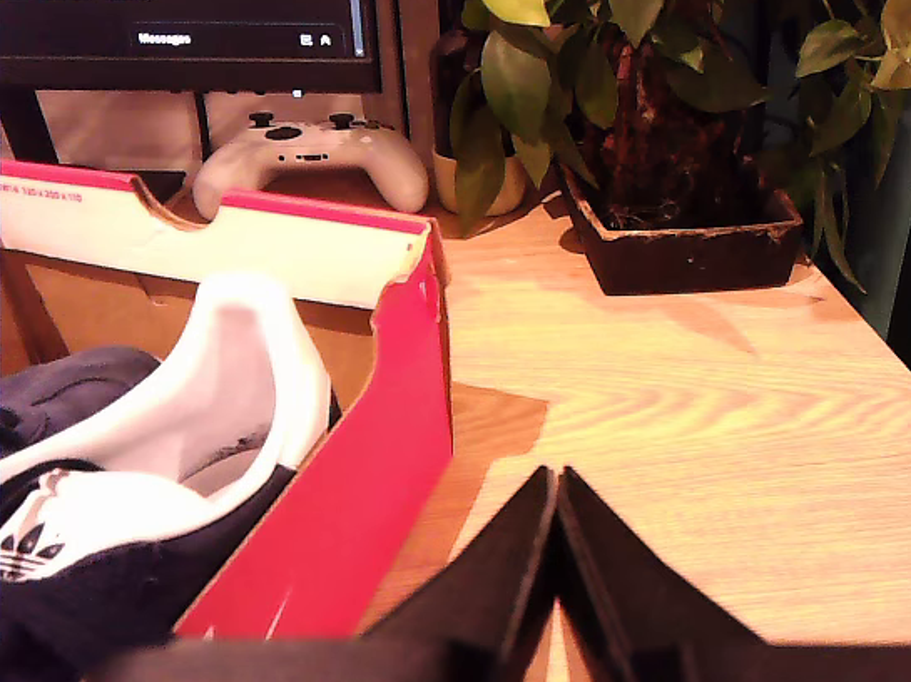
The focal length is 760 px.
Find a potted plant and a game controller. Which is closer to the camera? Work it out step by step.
Potted plant: at (639, 39), depth: about 35.4 cm
Game controller: at (271, 149), depth: about 53.0 cm
Depths: 35.4 < 53.0
Closer to the camera: potted plant
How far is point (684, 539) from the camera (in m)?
0.29
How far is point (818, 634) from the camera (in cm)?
25.3
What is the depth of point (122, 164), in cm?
58.6
